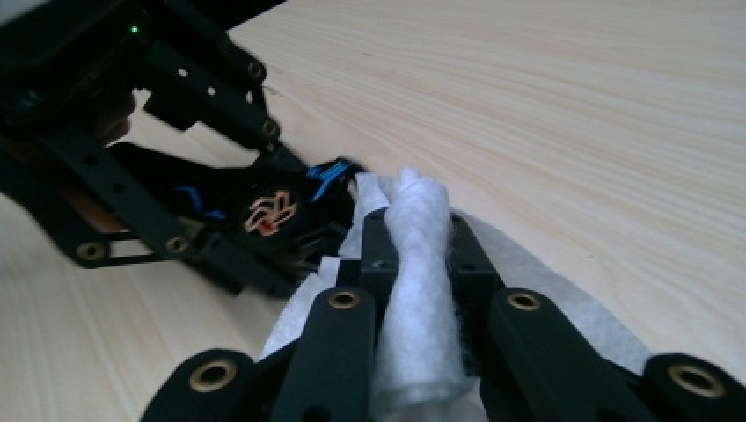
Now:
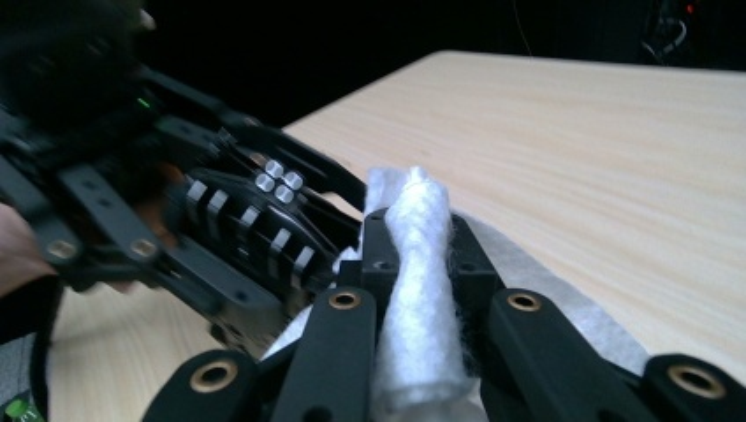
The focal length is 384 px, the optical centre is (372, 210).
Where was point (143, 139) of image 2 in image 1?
moved
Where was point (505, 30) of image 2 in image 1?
out of view
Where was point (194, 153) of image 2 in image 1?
moved
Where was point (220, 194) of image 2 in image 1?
moved
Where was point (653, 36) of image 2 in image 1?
out of view
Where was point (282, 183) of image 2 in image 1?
moved
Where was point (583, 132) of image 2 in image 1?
[544, 22]
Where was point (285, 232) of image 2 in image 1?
moved
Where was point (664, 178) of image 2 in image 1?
[629, 64]
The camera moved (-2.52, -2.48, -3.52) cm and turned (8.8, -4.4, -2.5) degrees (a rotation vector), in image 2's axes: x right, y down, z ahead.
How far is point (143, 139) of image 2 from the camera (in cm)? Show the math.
Same point in image 1: it moved, so can't triangulate
Depth ≈ 15.4 cm
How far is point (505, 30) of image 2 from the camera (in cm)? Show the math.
Same point in image 1: out of view, so can't triangulate
Depth ≈ 126.6 cm
